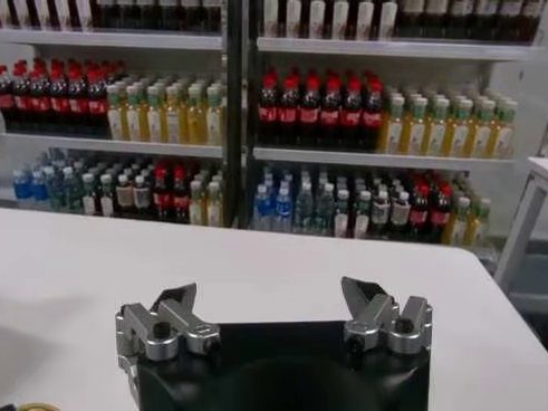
which is nearer, the spot at pixel (231, 55) or the spot at pixel (445, 323)
the spot at pixel (445, 323)
which is nearer, the spot at pixel (250, 316) or the spot at pixel (46, 123)
the spot at pixel (250, 316)
which is nearer, the spot at pixel (45, 135) or the spot at pixel (44, 393)
the spot at pixel (44, 393)
Between the spot at pixel (445, 323) and the spot at pixel (44, 393), what's the distance?
44.3 centimeters
Let me know the depth of the spot at pixel (231, 314).
44.7 centimeters
Could you tell me how far apart the spot at pixel (231, 314) and the spot at pixel (46, 123) really are?
129.2 centimeters
Give the 3D distance separating the spot at pixel (231, 55) and the spot at pixel (45, 135).
78.3 centimeters
